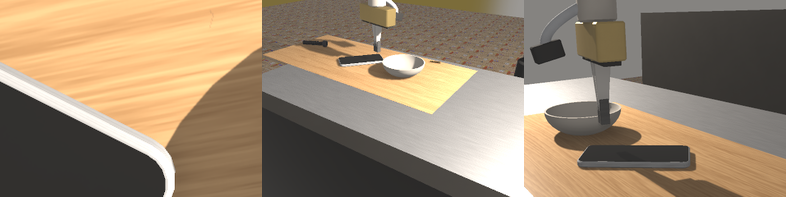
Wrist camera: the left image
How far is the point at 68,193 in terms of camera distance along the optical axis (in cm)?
13.2

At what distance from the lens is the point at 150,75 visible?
0.436 ft

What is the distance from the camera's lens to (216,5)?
128 mm

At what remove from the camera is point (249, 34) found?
12.9cm

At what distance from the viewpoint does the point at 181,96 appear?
133mm

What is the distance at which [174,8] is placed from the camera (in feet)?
0.423

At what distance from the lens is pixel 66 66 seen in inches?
5.28

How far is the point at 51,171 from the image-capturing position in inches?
5.18
